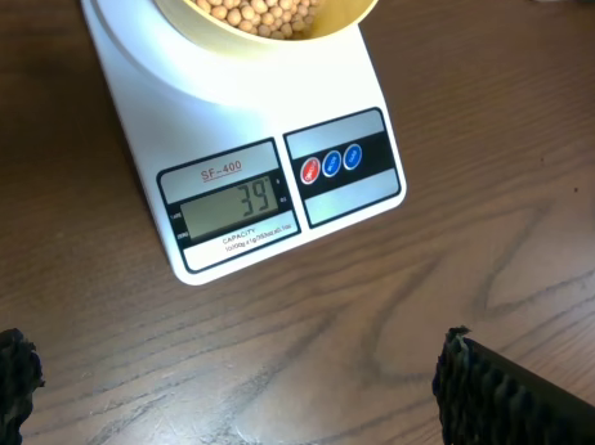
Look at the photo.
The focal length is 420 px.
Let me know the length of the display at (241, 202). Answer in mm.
Measured along its longest side, the display at (241, 202) is about 51 millimeters.
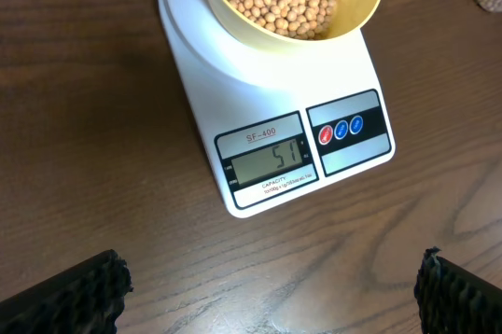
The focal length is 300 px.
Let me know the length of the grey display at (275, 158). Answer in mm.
Measured along its longest side, the grey display at (275, 158) is about 50 millimeters.
